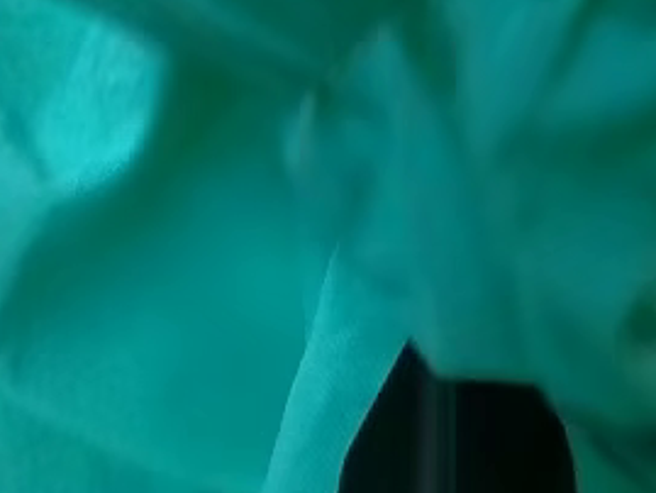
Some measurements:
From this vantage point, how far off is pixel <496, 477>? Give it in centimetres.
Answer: 6.4
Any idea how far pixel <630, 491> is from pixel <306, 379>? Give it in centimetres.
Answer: 3.0
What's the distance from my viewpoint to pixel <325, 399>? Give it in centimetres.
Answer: 8.3
